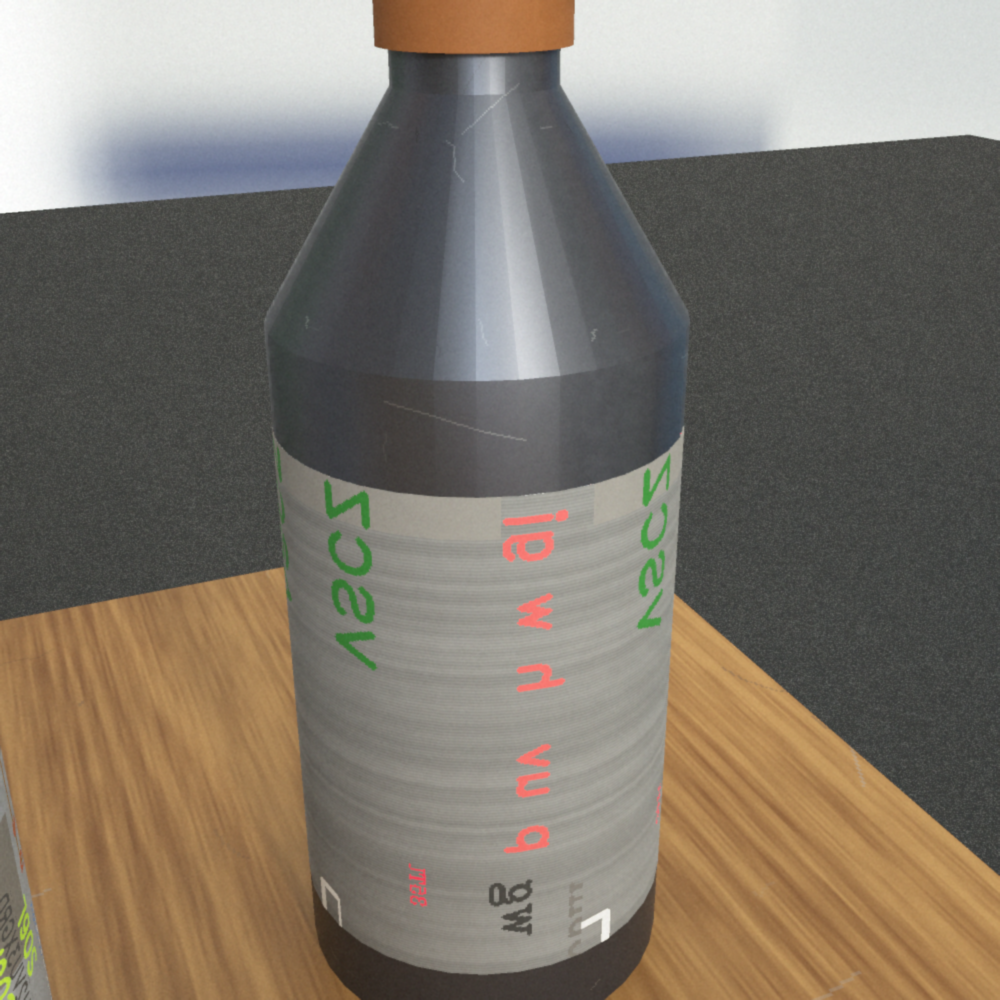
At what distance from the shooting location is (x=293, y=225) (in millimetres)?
3975

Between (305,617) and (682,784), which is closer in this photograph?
(305,617)

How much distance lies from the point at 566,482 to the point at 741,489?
1.96 meters

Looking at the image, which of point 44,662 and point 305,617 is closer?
point 305,617

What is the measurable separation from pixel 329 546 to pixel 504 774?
47 millimetres

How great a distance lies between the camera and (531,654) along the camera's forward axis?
19.3 cm

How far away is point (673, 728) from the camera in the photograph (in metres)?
0.31

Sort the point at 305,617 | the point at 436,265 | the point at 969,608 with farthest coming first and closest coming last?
the point at 969,608 → the point at 305,617 → the point at 436,265

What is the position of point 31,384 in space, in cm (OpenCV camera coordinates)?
(-97.1, -24.0, 259.9)

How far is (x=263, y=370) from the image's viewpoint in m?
2.67

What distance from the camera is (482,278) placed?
0.17 m

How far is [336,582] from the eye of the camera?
0.642ft

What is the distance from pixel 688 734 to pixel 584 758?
0.11 meters

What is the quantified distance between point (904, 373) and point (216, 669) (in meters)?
2.50

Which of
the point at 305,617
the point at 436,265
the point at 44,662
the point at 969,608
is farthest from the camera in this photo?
the point at 969,608

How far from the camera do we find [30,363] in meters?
2.73

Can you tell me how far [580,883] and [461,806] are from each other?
0.03 m

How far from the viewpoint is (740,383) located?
258.6cm

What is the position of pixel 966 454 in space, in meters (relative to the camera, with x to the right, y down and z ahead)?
(0.832, -0.081, 2.234)

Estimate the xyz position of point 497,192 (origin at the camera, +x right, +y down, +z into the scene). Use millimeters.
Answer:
(0, -43, 177)

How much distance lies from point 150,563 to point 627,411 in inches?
69.59

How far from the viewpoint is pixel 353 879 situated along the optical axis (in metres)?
0.22
